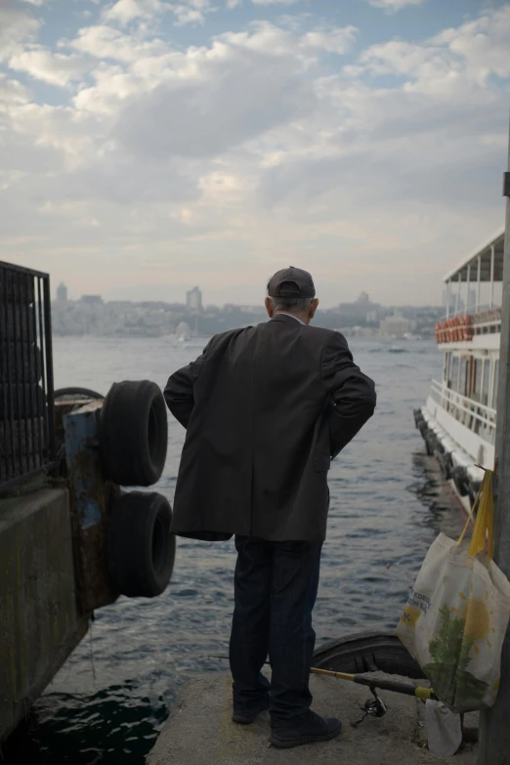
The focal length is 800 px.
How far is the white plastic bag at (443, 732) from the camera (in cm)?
301.4
